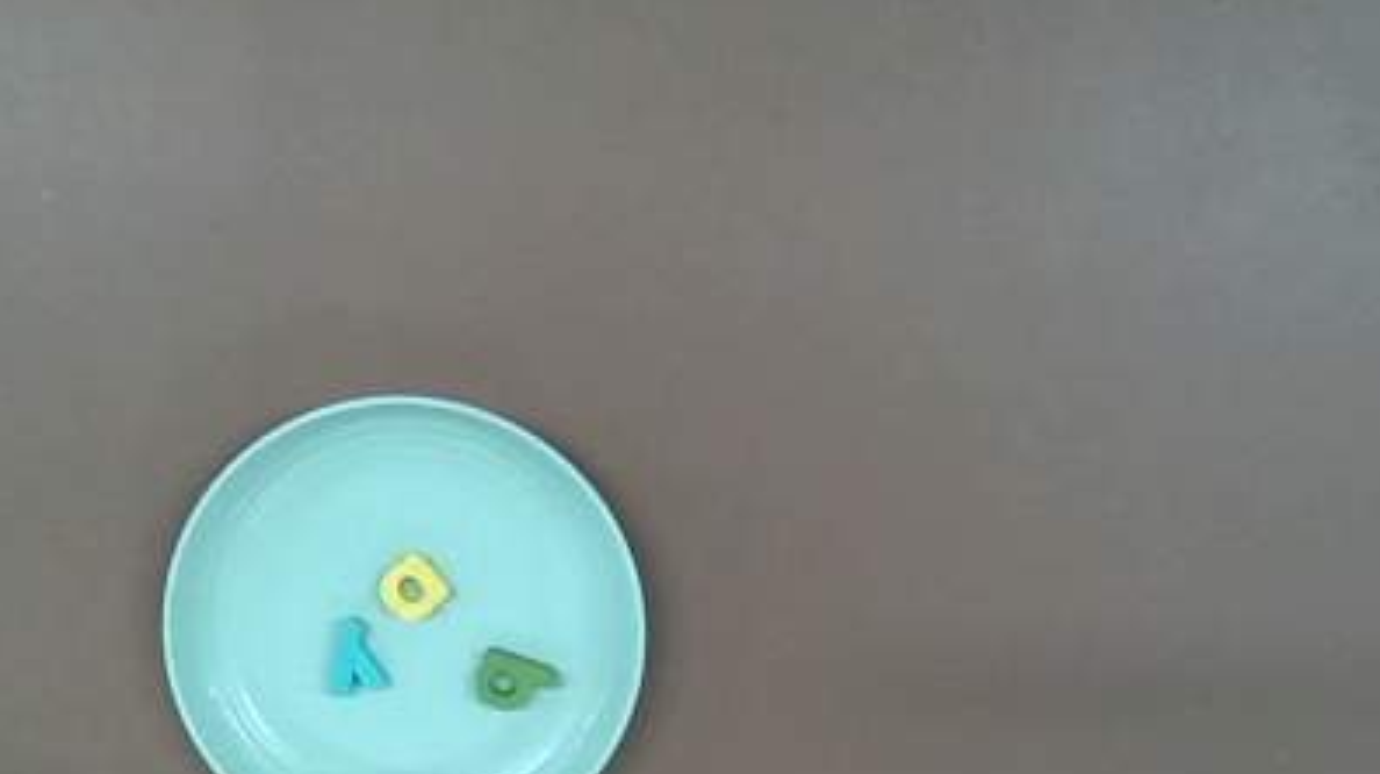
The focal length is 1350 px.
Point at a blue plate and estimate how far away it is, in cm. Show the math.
Pixel: (399, 723)
Edges: (165, 631), (642, 631)
Span in the image = 642 - 165 = 477 px
True span ≈ 19.7 cm
Distance = focal length · true span / span in the image = 1350 · 19.7 / 477 = 55.8 cm
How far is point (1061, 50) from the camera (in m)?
0.532
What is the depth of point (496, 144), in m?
0.541
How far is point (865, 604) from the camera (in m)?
0.575
